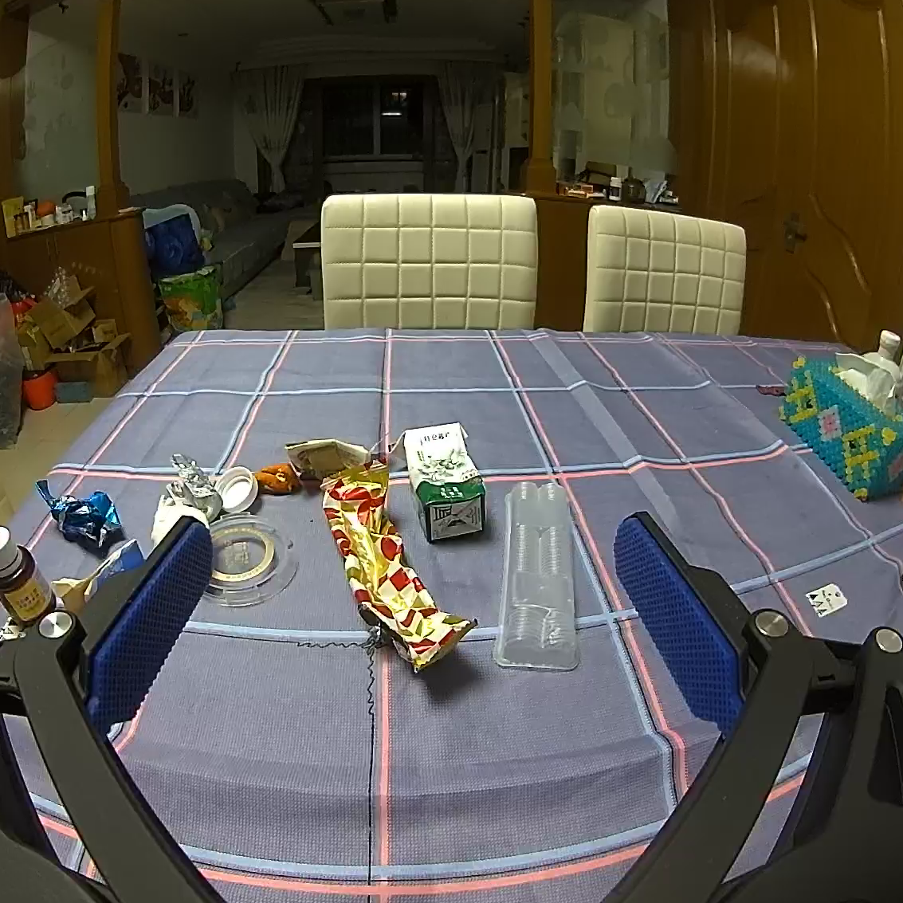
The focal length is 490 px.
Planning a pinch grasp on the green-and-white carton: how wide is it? I'd estimate 0.05 m.
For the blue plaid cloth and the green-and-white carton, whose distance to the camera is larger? The green-and-white carton is farther.
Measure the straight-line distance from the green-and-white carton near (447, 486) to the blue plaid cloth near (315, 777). 0.23 m
